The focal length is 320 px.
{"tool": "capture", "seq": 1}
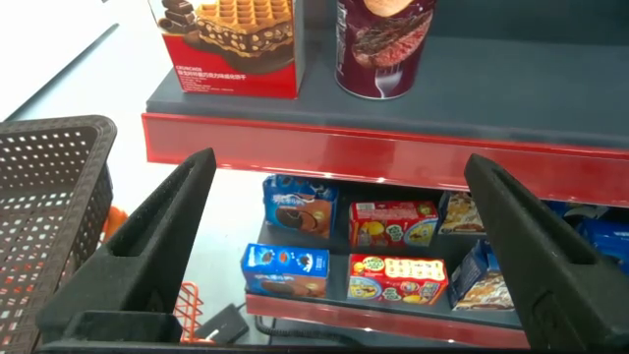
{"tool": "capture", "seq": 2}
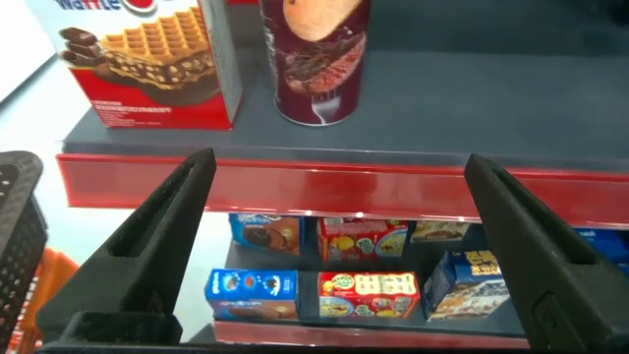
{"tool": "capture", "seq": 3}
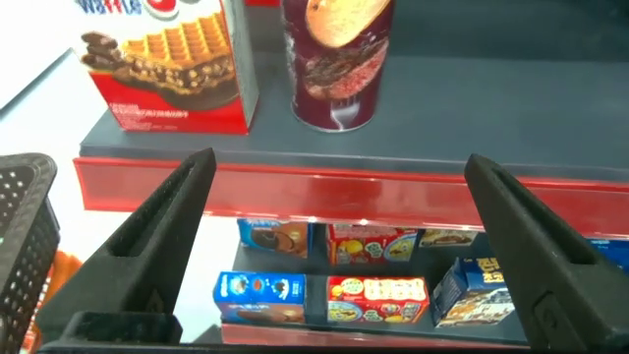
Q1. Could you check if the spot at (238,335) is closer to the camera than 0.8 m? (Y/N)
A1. Y.

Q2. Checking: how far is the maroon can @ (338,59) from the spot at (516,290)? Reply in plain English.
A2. Looks like 0.145 m.

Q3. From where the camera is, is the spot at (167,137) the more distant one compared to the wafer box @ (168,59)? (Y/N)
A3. Y.

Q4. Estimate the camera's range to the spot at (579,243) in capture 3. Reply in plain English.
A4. Around 0.083 m.

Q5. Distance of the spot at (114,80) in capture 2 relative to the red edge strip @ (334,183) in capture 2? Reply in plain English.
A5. Somewhere around 0.151 m.

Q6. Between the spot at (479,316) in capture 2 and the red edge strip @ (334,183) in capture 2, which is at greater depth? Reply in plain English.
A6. It would be the spot at (479,316) in capture 2.

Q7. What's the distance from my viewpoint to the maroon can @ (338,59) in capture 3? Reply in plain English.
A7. 0.186 m, roughly.

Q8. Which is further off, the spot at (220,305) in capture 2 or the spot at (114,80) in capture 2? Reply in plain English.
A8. The spot at (220,305) in capture 2 is more distant.

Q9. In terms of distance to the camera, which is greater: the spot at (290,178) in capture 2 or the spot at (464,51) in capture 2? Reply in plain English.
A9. The farther one is the spot at (464,51) in capture 2.

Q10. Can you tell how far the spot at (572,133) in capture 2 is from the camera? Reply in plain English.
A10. About 0.224 m from the camera.

